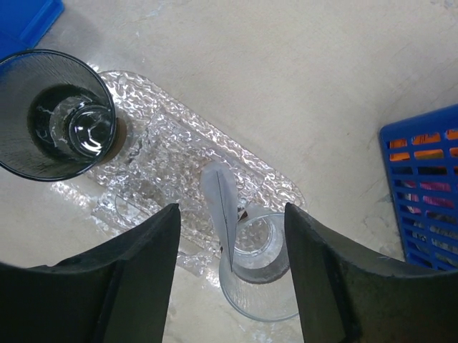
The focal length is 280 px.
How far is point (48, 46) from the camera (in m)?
0.273
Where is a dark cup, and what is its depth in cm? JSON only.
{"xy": [58, 117], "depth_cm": 23.4}
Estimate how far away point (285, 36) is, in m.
0.310
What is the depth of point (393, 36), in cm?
33.1
